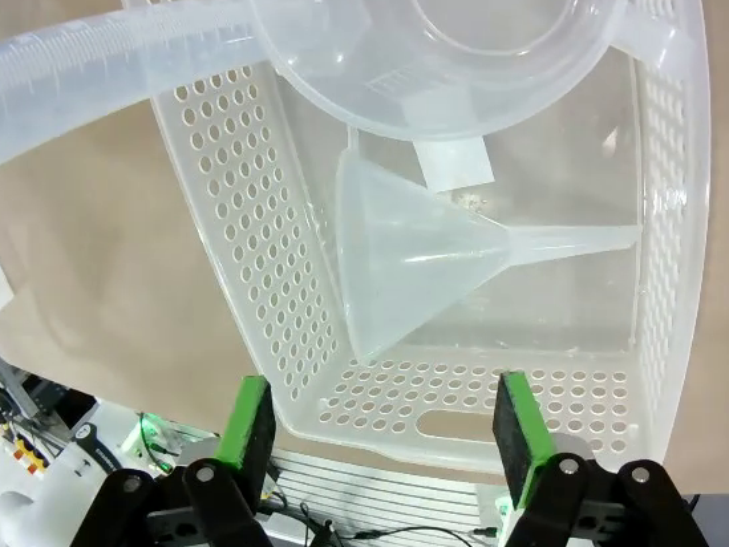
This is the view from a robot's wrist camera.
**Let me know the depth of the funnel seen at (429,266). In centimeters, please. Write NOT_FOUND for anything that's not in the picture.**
27.4 cm

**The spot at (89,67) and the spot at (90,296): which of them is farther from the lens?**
The spot at (90,296)

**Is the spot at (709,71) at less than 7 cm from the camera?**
Nope

